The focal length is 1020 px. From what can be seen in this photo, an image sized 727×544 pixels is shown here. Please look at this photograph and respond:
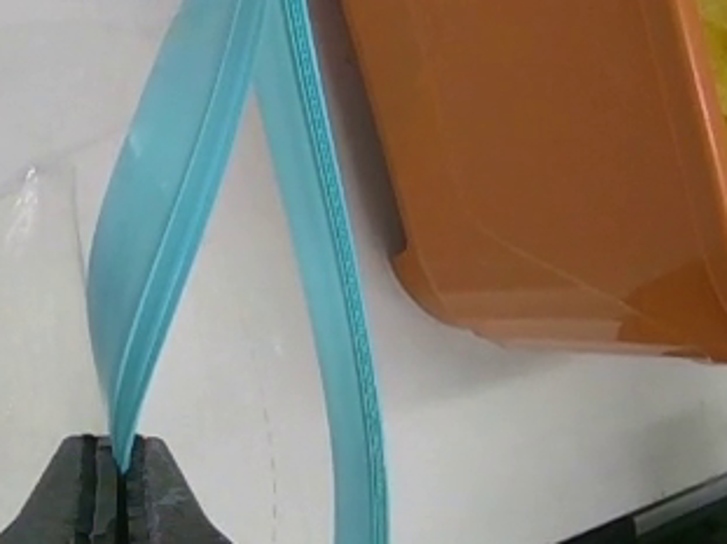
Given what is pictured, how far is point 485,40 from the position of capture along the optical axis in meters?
0.36

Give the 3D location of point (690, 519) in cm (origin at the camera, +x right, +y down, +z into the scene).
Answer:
(16.6, 13.0, 56.8)

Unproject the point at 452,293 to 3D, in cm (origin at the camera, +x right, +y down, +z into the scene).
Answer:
(3.3, 0.9, 42.4)

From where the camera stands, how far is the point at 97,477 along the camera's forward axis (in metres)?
0.12

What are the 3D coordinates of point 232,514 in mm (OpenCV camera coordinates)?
(-52, 96, 395)

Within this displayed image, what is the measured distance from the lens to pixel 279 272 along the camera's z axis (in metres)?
0.42

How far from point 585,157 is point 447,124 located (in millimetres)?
65

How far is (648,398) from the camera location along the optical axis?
0.56 m

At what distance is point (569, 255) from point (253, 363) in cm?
12.6

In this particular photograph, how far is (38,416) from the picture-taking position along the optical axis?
1.162 feet

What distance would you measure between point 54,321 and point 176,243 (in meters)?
0.26

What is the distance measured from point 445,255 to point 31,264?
16.3 centimetres

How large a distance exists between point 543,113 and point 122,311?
0.822ft

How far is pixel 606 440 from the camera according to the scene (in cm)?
53.6

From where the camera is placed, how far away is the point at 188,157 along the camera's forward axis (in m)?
0.13

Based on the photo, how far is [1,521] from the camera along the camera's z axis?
337mm

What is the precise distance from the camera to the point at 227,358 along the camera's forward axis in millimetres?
400

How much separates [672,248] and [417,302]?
0.485 ft
